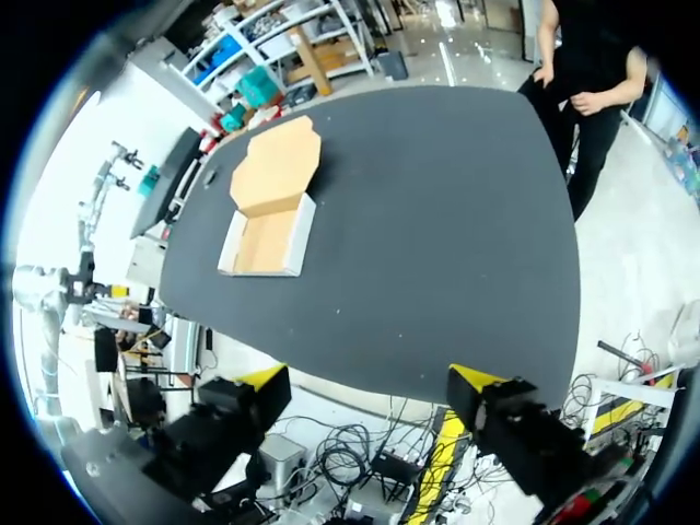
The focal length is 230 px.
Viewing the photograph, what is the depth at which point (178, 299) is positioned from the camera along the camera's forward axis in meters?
0.530

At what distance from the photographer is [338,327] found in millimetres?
334

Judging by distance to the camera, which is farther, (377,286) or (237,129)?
(237,129)

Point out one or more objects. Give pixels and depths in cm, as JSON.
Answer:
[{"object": "box", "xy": [268, 238], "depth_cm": 43.1}]

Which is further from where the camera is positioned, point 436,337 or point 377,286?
point 377,286

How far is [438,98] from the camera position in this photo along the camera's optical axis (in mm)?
399

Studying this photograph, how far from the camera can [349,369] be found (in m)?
0.312

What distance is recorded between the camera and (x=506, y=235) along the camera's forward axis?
283mm

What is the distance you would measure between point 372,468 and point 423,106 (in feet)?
4.338

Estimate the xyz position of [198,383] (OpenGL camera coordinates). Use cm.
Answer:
(-143.1, -87.4, -142.7)

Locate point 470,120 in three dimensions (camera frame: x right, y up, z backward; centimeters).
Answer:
(21.8, 33.4, -35.4)

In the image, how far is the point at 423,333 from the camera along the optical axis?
0.292m

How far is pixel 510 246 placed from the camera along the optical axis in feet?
0.912

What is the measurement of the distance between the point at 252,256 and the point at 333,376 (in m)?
0.296

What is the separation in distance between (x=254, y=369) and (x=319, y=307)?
121.5 cm

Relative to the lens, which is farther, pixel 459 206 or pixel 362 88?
pixel 362 88

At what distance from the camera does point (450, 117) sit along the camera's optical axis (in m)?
0.372

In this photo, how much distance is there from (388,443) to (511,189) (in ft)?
3.343
